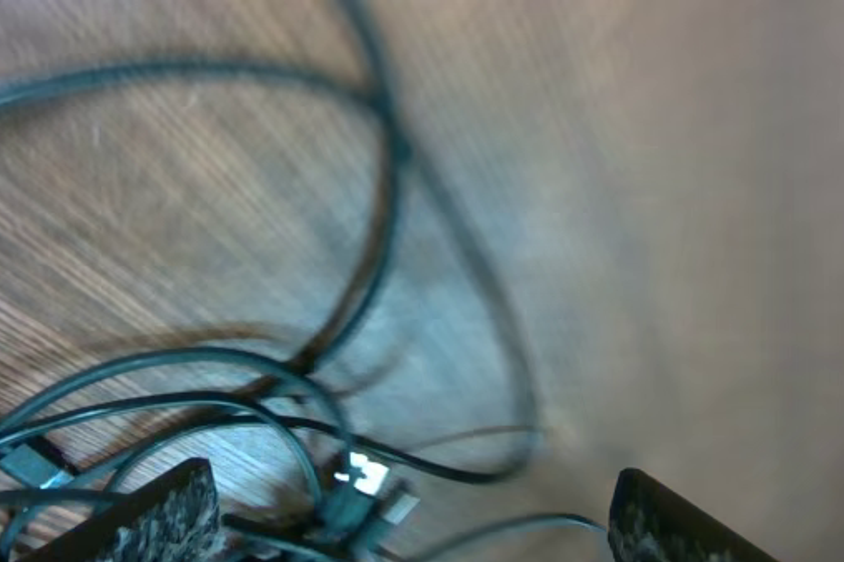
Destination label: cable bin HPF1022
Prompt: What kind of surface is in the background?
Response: A brownish, wood-grained surface

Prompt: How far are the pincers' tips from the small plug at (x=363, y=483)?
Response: 4.1 inches

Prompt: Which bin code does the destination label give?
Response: The label gives bin code HPF1022.

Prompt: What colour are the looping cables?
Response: Dark teal to black

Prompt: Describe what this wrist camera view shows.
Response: Thin dark cables loop and tangle across a brownish, wood-like surface, with some small connectors near the bottom left. Two dark, speckled gripper fingertips poke in at the bottom edge. Much of the picture is blurry, and the right side is mostly empty.

